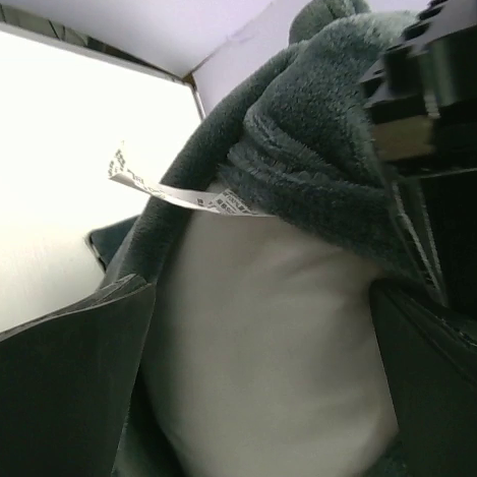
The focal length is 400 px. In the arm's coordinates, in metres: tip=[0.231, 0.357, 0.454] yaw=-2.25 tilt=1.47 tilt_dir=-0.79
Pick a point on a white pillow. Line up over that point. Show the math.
White pillow: at (271, 355)
Spot straight below the gripper: (228, 302)
Error right in the image: about 0.014 m
Error up in the image: about -0.020 m
Image right, in the arm's axes = (cos(yaw), sin(yaw)) = (cos(-2.25), sin(-2.25)) = (-0.628, -0.778)
Image up, in the arm's axes = (-sin(yaw), cos(yaw)) = (0.778, -0.628)
Move = error right * image right + error up * image up = 0.014 * (-0.628, -0.778) + (-0.020) * (0.778, -0.628) = (-0.024, 0.002) m
Goal = tip + move = (0.231, 0.357) + (-0.024, 0.002) = (0.207, 0.359) m
Distance to move = sqrt((-0.024)^2 + 0.002^2) = 0.024 m
Lined up before moving (within 0.02 m)? 0.024 >= 0.02, so no
